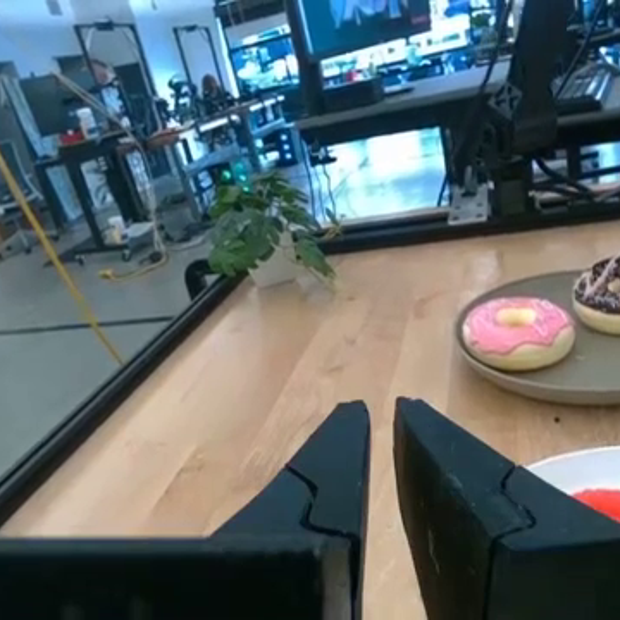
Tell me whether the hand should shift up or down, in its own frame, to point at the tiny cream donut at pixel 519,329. down
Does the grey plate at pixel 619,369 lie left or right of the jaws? right
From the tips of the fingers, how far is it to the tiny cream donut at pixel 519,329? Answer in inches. 13
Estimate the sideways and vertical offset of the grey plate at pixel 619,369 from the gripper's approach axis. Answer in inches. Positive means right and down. (8, 5)
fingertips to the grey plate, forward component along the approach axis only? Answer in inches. 10
